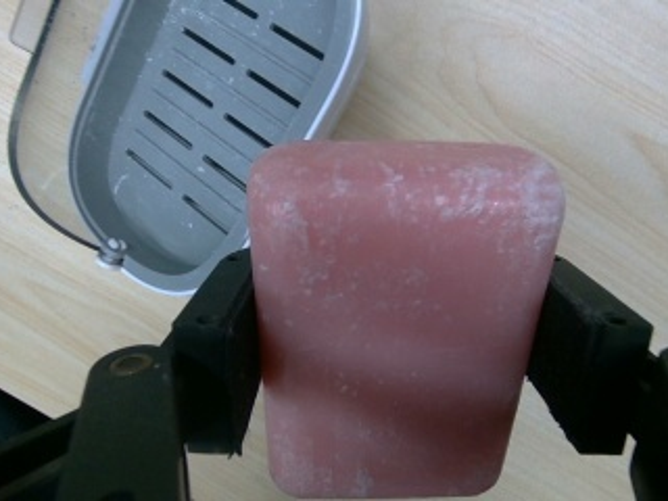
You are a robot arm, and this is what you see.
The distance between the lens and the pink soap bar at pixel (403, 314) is 7.7 cm.
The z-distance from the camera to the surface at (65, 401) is 24.3 cm.
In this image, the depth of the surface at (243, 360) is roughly 7.8 cm.
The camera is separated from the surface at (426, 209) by 7.0 cm.
